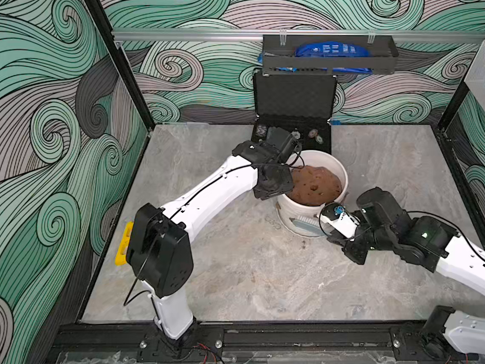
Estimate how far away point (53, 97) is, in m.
0.755
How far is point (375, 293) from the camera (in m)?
0.829
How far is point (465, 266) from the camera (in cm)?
48.0
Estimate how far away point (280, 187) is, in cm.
76.2
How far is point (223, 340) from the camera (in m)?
0.750
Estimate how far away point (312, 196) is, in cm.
87.8
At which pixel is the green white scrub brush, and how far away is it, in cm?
(307, 221), 75.0 cm
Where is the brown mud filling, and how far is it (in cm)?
(316, 186), 92.0 cm
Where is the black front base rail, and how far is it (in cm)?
(142, 339), 73.8 cm
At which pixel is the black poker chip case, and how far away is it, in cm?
(303, 104), 115.2 cm
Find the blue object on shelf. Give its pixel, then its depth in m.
(305, 51), 0.946 m
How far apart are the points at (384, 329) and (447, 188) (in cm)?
52.1
